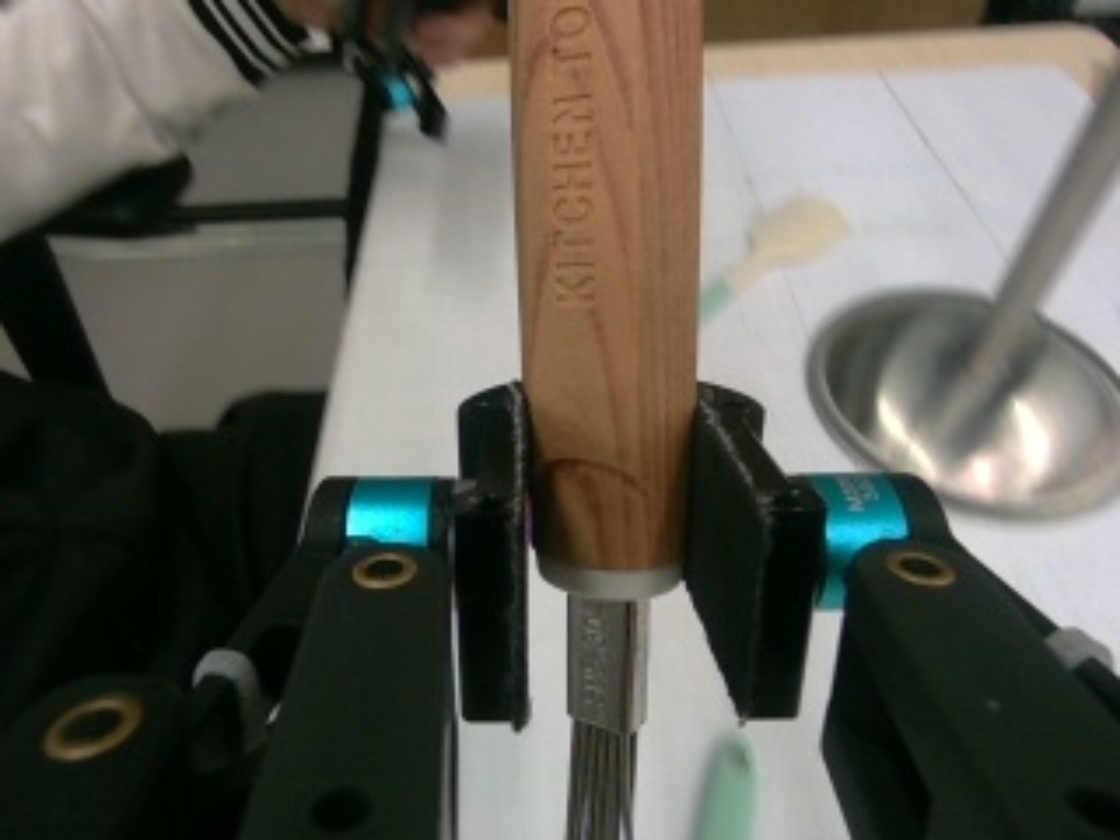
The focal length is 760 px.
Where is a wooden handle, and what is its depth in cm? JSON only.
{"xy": [603, 57], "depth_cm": 8.8}
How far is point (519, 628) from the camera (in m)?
0.08
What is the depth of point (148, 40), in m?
0.43
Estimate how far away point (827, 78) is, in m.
0.57
